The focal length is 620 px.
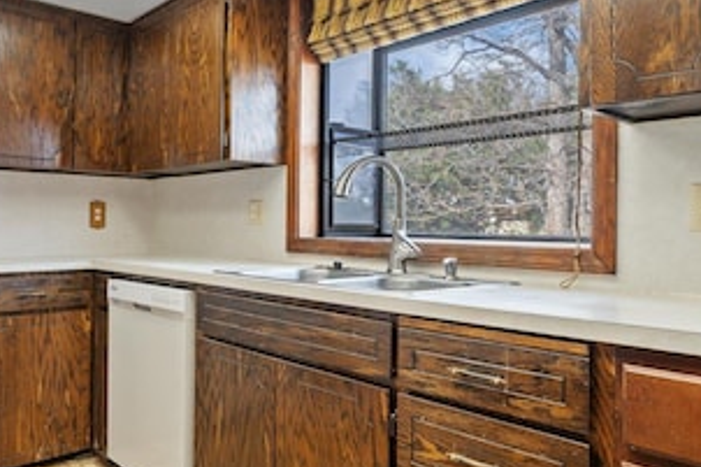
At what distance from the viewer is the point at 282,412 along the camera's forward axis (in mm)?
1778

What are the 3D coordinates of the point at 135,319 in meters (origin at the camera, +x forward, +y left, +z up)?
(2.39, 0.87, -0.34)

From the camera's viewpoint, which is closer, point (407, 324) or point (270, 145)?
point (407, 324)

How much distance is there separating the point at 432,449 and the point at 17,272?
1.96 metres

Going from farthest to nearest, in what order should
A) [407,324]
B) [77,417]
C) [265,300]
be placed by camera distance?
1. [77,417]
2. [265,300]
3. [407,324]

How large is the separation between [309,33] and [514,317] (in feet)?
5.68

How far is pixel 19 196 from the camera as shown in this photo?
3.00 m

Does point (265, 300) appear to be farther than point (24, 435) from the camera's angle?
No

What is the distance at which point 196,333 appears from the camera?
2113mm

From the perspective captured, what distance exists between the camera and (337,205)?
268cm

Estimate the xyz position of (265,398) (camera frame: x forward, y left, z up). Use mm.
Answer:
(1830, 266, -488)

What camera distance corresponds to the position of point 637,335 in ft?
3.78

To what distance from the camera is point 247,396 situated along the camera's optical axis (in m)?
1.89

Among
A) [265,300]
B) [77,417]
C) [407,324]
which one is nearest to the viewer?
[407,324]

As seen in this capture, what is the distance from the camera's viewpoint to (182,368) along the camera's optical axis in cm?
214

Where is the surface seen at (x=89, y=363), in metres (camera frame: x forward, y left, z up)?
(2.72, 1.22, -0.60)

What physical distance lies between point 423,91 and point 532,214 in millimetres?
656

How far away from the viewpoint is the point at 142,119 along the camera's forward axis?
9.86 ft

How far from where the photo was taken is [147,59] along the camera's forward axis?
298cm

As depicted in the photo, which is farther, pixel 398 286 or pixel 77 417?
pixel 77 417

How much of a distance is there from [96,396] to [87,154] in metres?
1.18

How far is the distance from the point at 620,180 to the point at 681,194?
0.47ft

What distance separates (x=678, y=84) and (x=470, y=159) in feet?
2.96
